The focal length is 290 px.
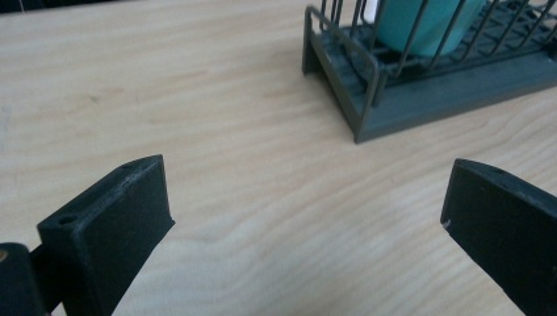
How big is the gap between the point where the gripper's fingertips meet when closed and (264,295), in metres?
0.064

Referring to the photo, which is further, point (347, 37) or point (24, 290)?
point (347, 37)

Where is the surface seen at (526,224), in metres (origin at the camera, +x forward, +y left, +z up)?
(0.062, -0.054, -0.015)

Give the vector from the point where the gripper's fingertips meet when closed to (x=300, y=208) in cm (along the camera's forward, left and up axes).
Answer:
(5.3, -0.3, -2.2)

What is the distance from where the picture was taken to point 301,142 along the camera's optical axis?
0.661 ft

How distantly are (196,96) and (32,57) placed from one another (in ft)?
0.575

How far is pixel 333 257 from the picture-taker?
148mm

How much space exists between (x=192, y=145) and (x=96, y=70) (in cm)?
13.9

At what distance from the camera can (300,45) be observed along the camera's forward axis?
0.957 feet

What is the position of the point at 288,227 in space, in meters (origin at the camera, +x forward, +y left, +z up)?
(0.159, -0.005, -0.038)

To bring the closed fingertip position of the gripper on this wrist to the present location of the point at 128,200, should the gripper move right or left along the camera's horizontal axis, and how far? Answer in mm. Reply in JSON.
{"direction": "left", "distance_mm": 46}

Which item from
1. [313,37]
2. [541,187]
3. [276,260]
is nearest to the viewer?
[276,260]

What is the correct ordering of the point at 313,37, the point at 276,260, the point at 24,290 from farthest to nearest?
the point at 313,37, the point at 276,260, the point at 24,290

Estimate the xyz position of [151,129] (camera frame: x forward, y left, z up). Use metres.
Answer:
(0.207, 0.092, 0.021)

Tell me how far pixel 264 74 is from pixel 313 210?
5.59 inches

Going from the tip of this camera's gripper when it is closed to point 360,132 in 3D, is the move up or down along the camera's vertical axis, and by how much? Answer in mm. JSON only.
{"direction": "up", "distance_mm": 25}

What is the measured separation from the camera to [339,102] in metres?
0.233

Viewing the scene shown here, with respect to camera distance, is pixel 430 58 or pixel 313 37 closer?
pixel 430 58

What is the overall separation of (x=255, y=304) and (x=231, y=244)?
3.3 centimetres

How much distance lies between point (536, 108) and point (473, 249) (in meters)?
0.235

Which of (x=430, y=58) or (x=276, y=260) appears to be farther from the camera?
(x=430, y=58)

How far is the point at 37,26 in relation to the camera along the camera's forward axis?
0.309 m

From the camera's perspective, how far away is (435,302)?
135 millimetres

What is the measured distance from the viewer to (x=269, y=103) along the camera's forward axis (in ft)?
0.752

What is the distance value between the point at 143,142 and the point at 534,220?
0.669 feet

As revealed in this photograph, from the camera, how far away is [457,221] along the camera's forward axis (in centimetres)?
8.1

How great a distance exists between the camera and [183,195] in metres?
0.171
